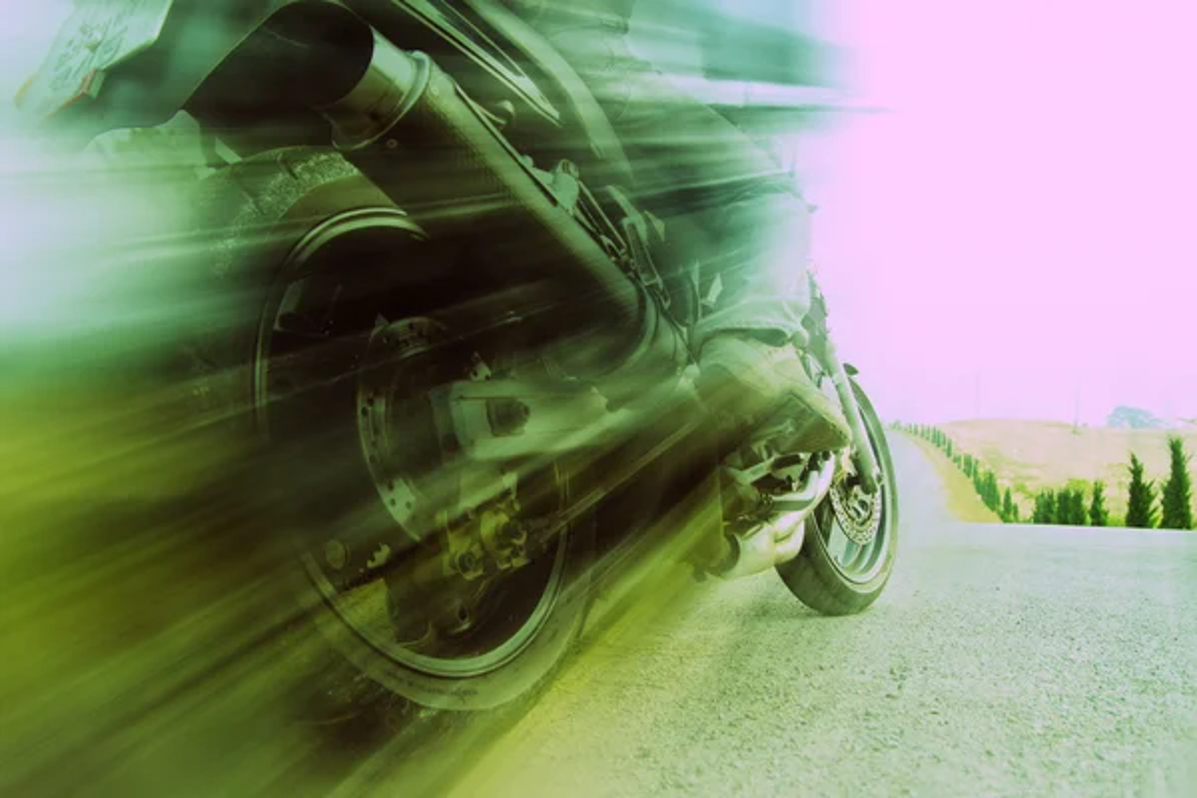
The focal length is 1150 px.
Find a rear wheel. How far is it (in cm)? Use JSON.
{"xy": [374, 437], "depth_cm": 123.8}
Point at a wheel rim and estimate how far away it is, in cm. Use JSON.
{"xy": [366, 493], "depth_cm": 122.3}
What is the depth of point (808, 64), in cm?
171.5
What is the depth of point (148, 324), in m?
0.983
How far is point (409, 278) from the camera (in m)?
1.256
